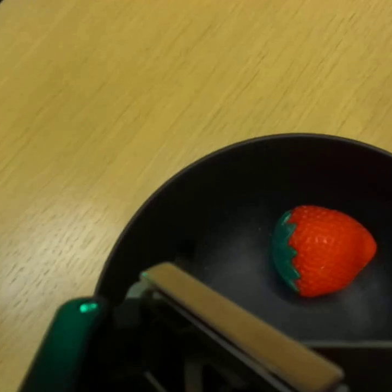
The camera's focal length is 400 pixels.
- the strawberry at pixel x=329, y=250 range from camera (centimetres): 19.0
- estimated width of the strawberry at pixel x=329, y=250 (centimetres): 4.7
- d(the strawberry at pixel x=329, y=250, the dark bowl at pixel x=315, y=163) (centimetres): 4.2
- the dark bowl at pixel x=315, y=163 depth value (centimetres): 18.5
